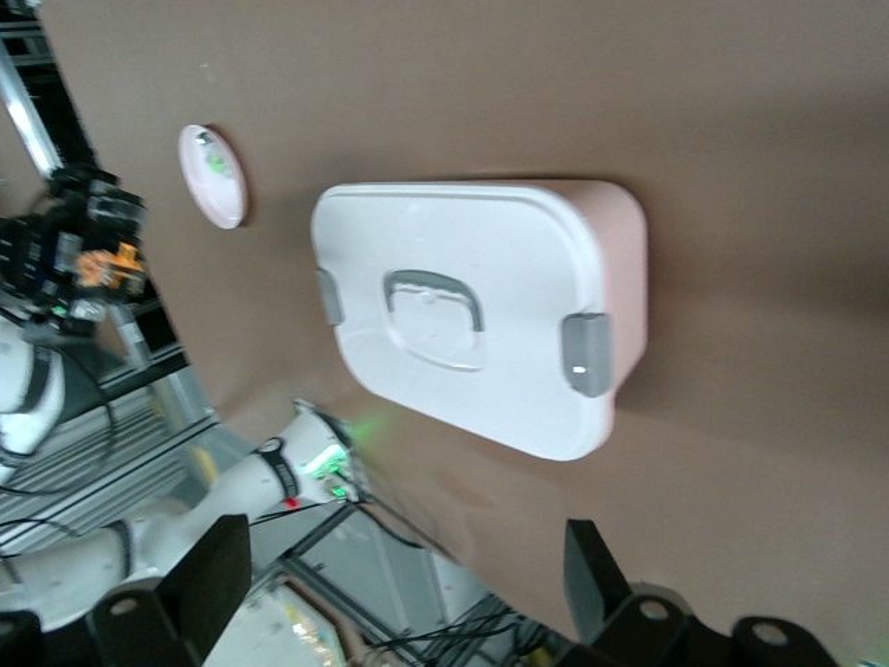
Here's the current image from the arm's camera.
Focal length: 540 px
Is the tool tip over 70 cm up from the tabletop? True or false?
false

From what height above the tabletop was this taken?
46.1 cm

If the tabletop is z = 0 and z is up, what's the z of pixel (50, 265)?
38.2 cm

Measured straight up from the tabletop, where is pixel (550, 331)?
15.3 cm

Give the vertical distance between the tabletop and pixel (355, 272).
15.3 cm

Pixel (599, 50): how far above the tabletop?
0.0 cm

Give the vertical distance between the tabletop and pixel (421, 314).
15.4 cm

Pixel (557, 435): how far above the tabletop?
15.4 cm

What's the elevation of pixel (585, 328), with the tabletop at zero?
15.4 cm

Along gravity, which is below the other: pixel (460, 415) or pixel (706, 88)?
pixel (706, 88)

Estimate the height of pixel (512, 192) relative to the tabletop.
14.4 cm

